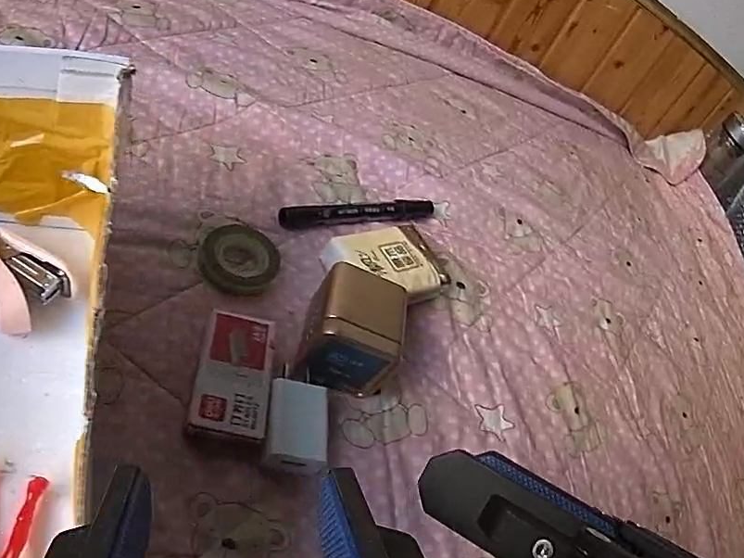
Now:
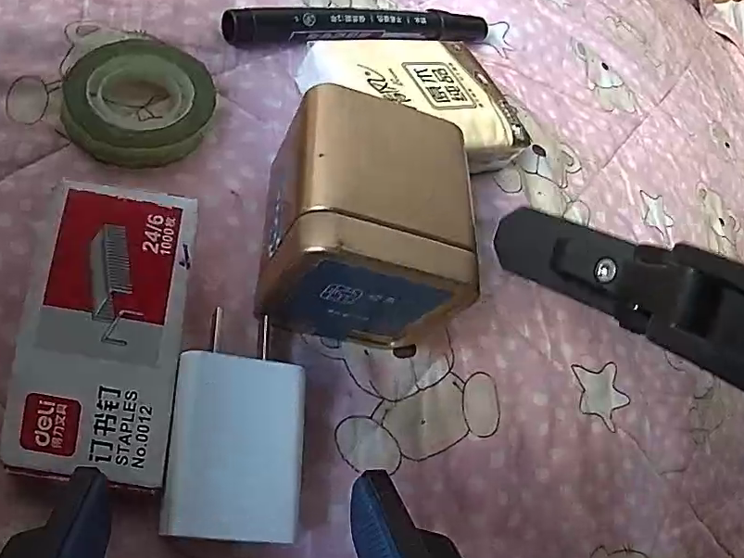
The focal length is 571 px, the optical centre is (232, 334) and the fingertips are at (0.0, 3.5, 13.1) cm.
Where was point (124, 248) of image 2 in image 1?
[244, 339]
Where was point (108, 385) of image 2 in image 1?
[239, 393]
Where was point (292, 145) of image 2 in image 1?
[321, 295]
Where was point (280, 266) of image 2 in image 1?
[312, 342]
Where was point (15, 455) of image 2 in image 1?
[197, 420]
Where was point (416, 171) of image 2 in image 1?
[378, 305]
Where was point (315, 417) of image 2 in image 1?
[333, 415]
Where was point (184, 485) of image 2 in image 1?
[276, 435]
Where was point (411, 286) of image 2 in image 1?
[371, 357]
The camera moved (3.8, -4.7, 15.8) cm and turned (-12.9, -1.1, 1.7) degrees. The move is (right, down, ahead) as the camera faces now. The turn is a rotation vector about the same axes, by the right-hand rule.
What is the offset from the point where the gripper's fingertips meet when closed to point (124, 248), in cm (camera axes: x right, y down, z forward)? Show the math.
Same point in image 1: (244, 339)
Lens distortion: small
Without the rotation = (244, 339) rotated by (12.9, 1.1, -1.7) degrees = (254, 208)
Shift in x = 254 − 124 = 130 px
Pixels from centre = 254 − 232 = 22 px
Depth = (focal length × move right − pixels from centre × move ahead) / shift = (571 × 3.8 − 22 × 15.8) / 130 = (2169.8 − 347.6) / 130 = 1822.2 / 130 = 14.0 cm
Right of the camera = (x − centre x) × depth / focal length = (124 − 232) × 14.0 / 571 = -2.6 cm
Down from the camera = (y − centre y) × depth / focal length = (248 − 334) × 14.0 / 571 = -2.1 cm
Offset = (right, down, depth) − fingertips = (-2.6, -2.1, 14.0) − (0.0, 3.5, 13.1) = (-2.6, -5.6, 0.9) cm
Is that point where the fingertips would close? no
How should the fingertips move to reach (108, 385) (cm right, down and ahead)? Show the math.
Same point in image 1: (239, 393)
Lens distortion: small
Without the rotation = (239, 393) rotated by (12.9, 1.1, -1.7) degrees = (250, 263)
Shift in x = 250 − 108 = 142 px
Pixels from centre = 250 − 232 = 18 px
Depth = (focal length × move right − pixels from centre × move ahead) / shift = (571 × 3.8 − 18 × 15.8) / 142 = (2169.8 − 284.4) / 142 = 1885.4 / 142 = 13.3 cm
Right of the camera = (x − centre x) × depth / focal length = (108 − 232) × 13.3 / 571 = -2.9 cm
Down from the camera = (y − centre y) × depth / focal length = (385 − 334) × 13.3 / 571 = 1.2 cm
Offset = (right, down, depth) − fingertips = (-2.9, 1.2, 13.3) − (0.0, 3.5, 13.1) = (-2.9, -2.3, 0.2) cm
Is that point where the fingertips would close? no
